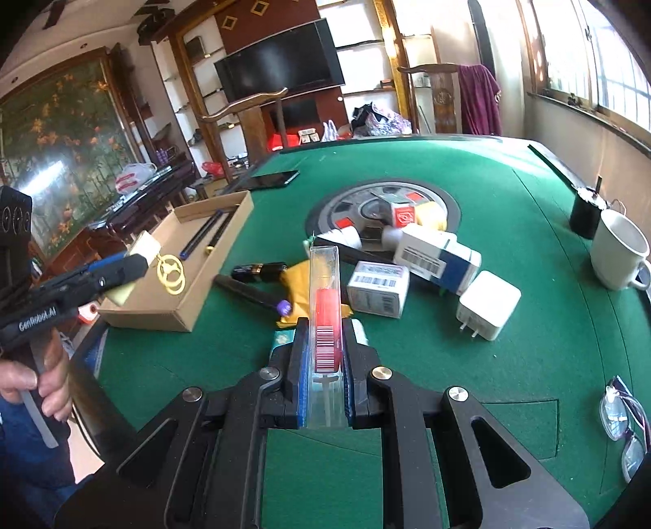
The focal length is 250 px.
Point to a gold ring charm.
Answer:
(171, 272)

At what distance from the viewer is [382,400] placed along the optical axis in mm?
70

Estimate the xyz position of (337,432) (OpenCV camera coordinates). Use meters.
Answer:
(0.011, 0.121, 0.152)

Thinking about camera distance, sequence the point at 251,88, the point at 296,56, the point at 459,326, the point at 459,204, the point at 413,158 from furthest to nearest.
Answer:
the point at 251,88, the point at 296,56, the point at 413,158, the point at 459,204, the point at 459,326

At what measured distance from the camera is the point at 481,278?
0.626ft

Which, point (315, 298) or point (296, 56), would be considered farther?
point (296, 56)

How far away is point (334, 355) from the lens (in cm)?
9.7

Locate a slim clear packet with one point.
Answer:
(324, 309)

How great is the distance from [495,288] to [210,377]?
0.902 feet

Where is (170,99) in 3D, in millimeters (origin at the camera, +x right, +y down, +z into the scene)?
(-1821, -1985, 2088)

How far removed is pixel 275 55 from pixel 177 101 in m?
1.45

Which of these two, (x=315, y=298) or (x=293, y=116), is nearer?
(x=315, y=298)

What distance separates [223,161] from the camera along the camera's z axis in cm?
93.2

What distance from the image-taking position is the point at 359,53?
5.139 ft

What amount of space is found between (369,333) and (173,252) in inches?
14.86

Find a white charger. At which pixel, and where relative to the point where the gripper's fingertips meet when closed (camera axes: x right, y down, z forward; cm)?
(488,309), offset (13.3, -0.1, 3.8)

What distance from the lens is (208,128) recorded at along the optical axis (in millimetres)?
2399

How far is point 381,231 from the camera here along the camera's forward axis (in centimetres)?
31.3

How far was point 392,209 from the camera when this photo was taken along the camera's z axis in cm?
24.8

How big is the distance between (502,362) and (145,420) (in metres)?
0.34
